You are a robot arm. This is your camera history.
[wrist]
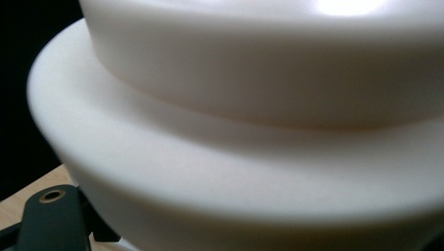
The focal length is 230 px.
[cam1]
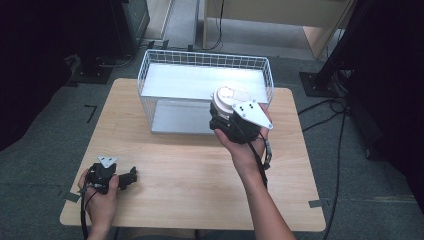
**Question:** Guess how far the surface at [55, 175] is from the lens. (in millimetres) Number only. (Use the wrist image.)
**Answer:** 474

